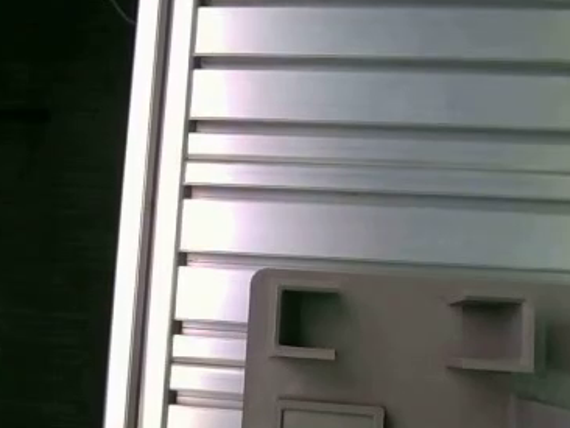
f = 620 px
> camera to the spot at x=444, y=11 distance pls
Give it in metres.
0.379
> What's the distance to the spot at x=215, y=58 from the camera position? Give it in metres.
0.381
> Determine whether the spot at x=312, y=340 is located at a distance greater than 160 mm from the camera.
Yep
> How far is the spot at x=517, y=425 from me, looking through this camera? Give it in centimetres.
32.4
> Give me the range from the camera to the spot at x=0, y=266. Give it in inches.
46.8
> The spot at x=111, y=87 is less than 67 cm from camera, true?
Nope
